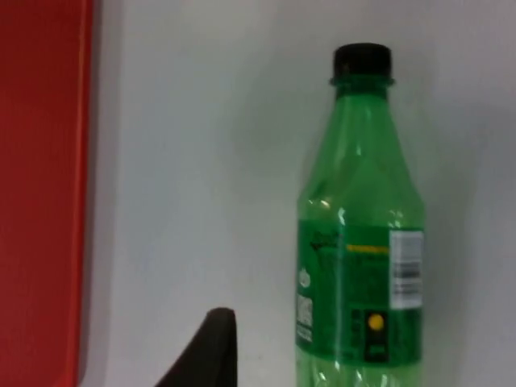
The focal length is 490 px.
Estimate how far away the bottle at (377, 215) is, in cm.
23.7
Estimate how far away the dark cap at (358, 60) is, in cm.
24.1
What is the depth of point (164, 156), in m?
0.284
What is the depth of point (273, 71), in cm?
28.3
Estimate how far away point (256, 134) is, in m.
0.282
